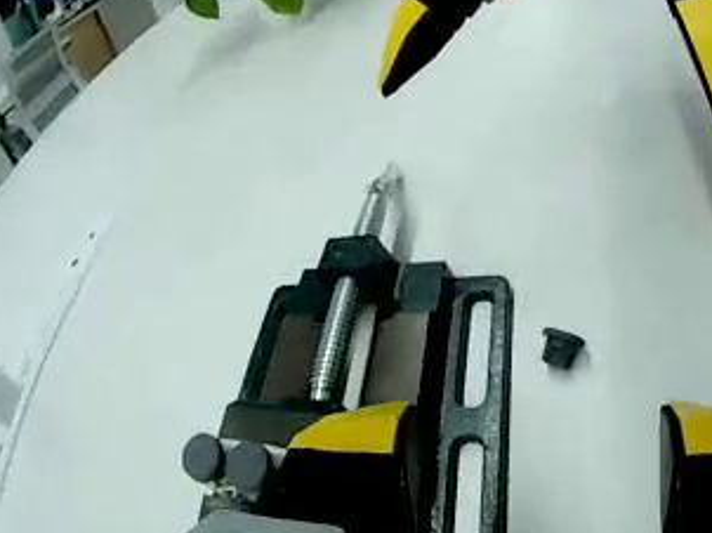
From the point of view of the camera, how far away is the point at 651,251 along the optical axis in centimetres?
21.0

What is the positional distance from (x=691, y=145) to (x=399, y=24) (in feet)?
0.613

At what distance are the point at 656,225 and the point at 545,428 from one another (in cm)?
12.1

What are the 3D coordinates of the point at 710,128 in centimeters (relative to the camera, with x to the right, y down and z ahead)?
(21.4, -8.3, 24.1)

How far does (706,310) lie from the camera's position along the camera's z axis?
0.179 m

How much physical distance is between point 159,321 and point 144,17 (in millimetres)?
5180

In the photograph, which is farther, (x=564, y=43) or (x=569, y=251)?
(x=564, y=43)

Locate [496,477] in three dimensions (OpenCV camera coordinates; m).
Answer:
(0.048, 0.082, 0.175)

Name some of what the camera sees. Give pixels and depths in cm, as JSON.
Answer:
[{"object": "stopper", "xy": [564, 345], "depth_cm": 18.9}]

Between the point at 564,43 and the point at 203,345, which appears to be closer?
the point at 203,345

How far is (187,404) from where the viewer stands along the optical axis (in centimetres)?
27.4

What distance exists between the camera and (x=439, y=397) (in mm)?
202

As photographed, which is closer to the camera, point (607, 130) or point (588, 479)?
point (588, 479)

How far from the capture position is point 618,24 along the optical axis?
0.361m

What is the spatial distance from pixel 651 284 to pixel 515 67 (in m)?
0.242

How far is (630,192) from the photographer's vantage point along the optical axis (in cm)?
23.9

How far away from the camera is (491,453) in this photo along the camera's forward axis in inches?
7.14

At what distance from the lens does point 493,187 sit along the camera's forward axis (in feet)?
0.934
